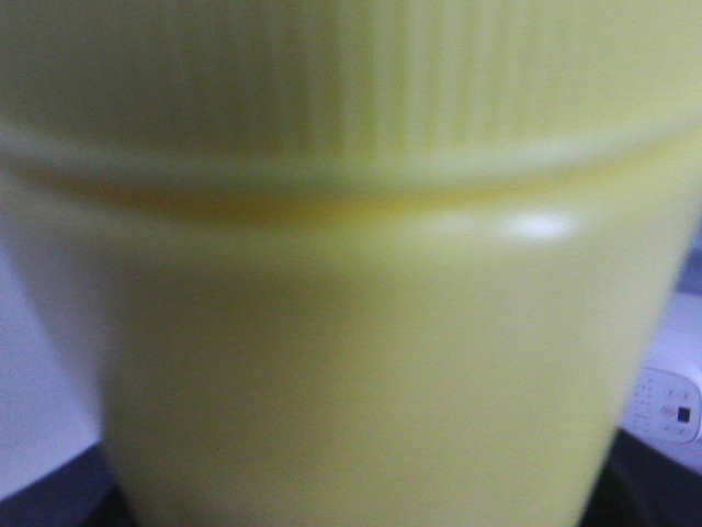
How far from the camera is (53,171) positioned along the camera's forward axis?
54 mm

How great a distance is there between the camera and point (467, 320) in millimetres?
44

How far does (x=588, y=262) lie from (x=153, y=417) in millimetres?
40

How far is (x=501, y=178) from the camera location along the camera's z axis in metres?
0.049

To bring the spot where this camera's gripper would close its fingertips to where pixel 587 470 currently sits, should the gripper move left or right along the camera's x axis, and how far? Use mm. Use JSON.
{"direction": "right", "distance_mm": 18}

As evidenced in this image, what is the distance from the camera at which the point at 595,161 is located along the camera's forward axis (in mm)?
54

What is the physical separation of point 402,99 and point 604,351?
0.103ft

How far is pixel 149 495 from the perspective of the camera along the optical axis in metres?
0.066

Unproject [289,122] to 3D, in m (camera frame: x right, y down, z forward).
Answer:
(-0.005, -0.011, 0.045)

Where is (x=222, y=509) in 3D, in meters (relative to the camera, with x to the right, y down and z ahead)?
(-0.015, 0.031, 0.064)

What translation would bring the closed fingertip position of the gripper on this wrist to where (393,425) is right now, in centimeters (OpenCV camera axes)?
(0.1, -1.8, -7.4)

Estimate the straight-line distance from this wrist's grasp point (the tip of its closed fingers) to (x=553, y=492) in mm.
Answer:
54

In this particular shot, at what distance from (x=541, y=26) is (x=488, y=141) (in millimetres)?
10

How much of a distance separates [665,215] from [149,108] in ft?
0.174

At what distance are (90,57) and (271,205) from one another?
0.068 feet

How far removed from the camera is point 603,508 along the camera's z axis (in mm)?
62

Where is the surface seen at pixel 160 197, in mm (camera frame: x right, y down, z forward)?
(-16, -5, 47)

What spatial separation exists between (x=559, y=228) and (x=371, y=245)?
0.71 inches

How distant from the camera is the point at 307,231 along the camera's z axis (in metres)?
0.044

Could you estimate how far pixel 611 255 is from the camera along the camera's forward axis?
5.2 centimetres

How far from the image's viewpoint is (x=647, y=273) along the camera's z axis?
0.188 feet
